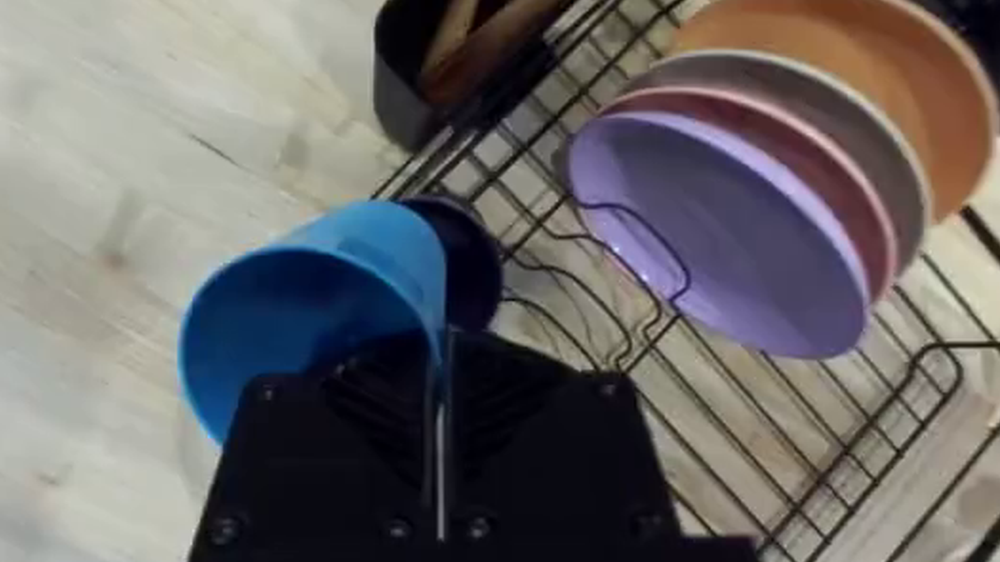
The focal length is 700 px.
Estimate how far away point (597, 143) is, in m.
0.42
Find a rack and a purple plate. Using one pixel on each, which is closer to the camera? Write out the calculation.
Rack: pixel (816, 448), depth ≈ 52.8 cm
Purple plate: pixel (774, 281), depth ≈ 41.1 cm
Comparison: 41.1 < 52.8
Closer: purple plate
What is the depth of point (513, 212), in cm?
47.5
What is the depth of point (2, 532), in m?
0.40
